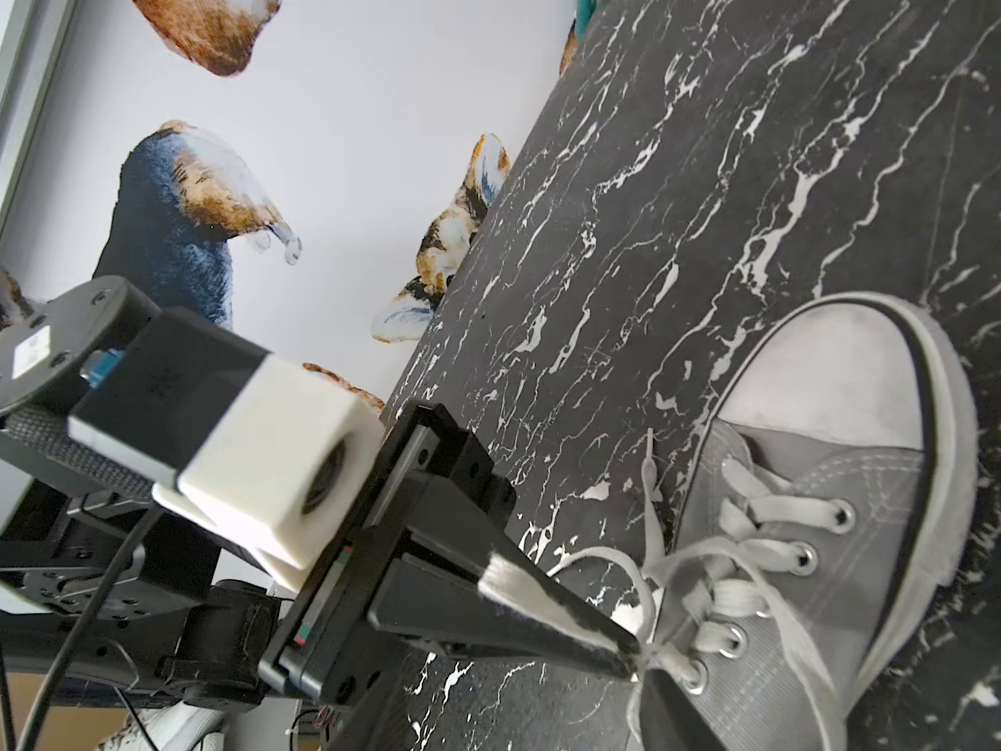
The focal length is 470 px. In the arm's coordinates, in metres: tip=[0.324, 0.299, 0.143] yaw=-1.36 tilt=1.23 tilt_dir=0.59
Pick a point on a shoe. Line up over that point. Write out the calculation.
Shoe: pixel (835, 461)
Where the gripper would land: (743, 723)
Error right in the image ≈ 0.047 m
Error up in the image ≈ 0.065 m
Image right, in the arm's axes = (cos(yaw), sin(yaw)) = (cos(-1.36), sin(-1.36)) = (0.209, -0.978)
Image up, in the arm's axes = (-sin(yaw), cos(yaw)) = (0.978, 0.209)
Move = error right * image right + error up * image up = 0.047 * (0.209, -0.978) + 0.065 * (0.978, 0.209) = (0.073, -0.032) m
New position = tip + move = (0.324, 0.299) + (0.073, -0.032) = (0.397, 0.267) m
Distance to move = sqrt(0.073^2 + (-0.032)^2) = 0.080 m
Lined up to begin with (within 0.02 m)? 0.080 >= 0.02, so no
